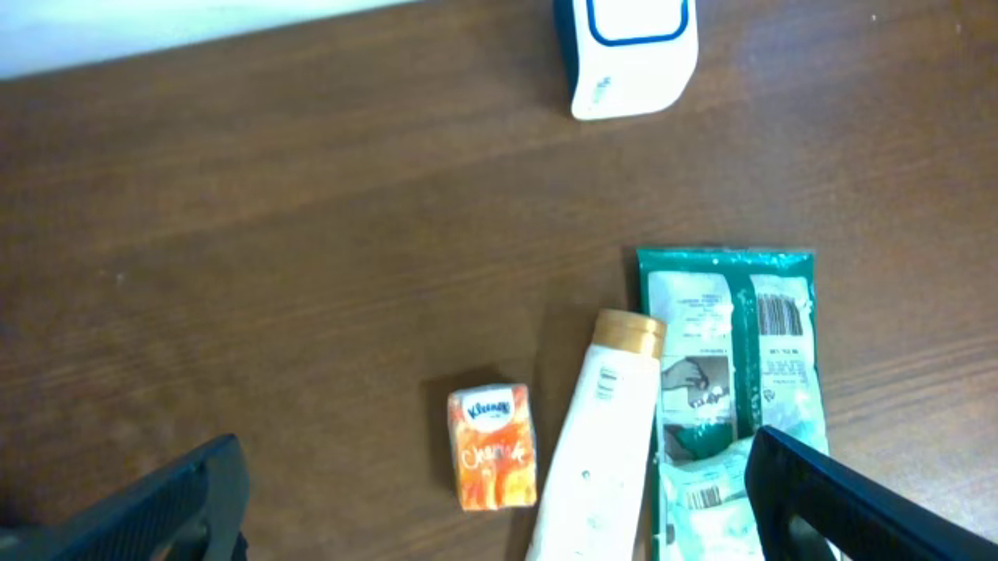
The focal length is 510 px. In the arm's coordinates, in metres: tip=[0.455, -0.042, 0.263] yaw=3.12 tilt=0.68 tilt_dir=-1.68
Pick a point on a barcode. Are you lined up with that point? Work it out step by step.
Barcode: at (777, 309)
Spot straight below the gripper: (470, 412)
Error right in the image: about 0.227 m
Error up in the image: about 0.076 m
Image right, in the arm's axes = (cos(yaw), sin(yaw)) = (cos(3.12), sin(3.12)) = (-1.000, 0.022)
Image up, in the arm's axes = (-sin(yaw), cos(yaw)) = (-0.022, -1.000)
Move = error right * image right + error up * image up = 0.227 * (-1.000, 0.022) + 0.076 * (-0.022, -1.000) = (-0.229, -0.071) m
New position = tip + move = (0.455, -0.042) + (-0.229, -0.071) = (0.226, -0.113) m
Distance to move = sqrt((-0.229)^2 + (-0.071)^2) = 0.240 m
Lined up (within 0.02 m)? 0.240 >= 0.02, so no
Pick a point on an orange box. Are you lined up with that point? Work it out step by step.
Orange box: at (493, 446)
Spot straight below the gripper: (470, 412)
Error right in the image: about 0.015 m
Error up in the image: about -0.022 m
Image right, in the arm's axes = (cos(yaw), sin(yaw)) = (cos(3.12), sin(3.12)) = (-1.000, 0.022)
Image up, in the arm's axes = (-sin(yaw), cos(yaw)) = (-0.022, -1.000)
Move = error right * image right + error up * image up = 0.015 * (-1.000, 0.022) + (-0.022) * (-0.022, -1.000) = (-0.015, 0.022) m
New position = tip + move = (0.455, -0.042) + (-0.015, 0.022) = (0.440, -0.020) m
Distance to move = sqrt((-0.015)^2 + 0.022^2) = 0.027 m
Lined up (within 0.02 m)? 0.027 >= 0.02, so no
